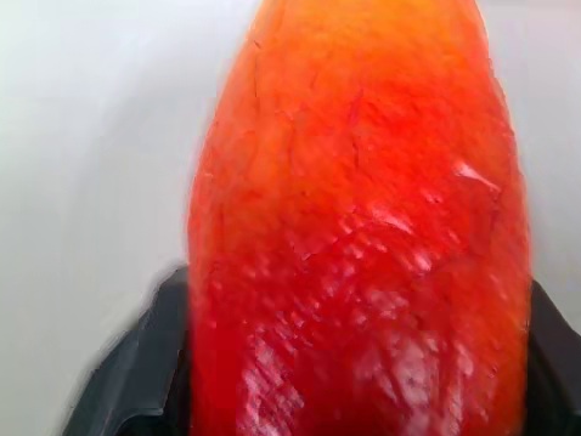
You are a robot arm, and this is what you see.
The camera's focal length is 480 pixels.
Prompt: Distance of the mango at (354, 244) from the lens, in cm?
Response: About 5.4 cm

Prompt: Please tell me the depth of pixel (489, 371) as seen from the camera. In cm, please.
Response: About 5.5 cm

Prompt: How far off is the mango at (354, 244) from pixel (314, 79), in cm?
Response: About 2.3 cm

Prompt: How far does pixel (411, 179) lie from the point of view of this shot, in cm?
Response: About 5.7 cm

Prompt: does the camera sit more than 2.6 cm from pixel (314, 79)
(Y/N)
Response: Y

